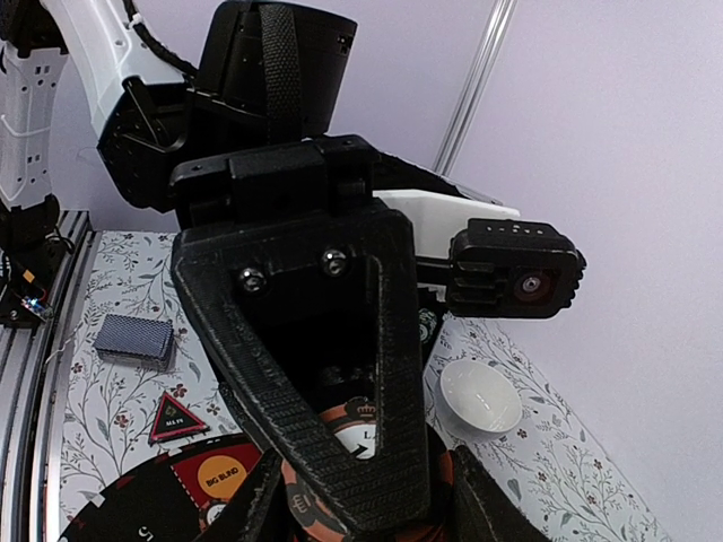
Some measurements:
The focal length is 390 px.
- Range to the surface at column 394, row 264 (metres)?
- Roughly 0.098 metres
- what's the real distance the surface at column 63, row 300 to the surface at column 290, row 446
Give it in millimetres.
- Roughly 525 millimetres
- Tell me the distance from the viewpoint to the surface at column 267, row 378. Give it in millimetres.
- Roughly 77 millimetres
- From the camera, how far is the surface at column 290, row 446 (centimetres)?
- Roughly 6.9 centimetres
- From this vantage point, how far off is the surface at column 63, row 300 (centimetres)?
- Roughly 41.5 centimetres
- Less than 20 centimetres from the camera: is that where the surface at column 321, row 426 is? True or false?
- True
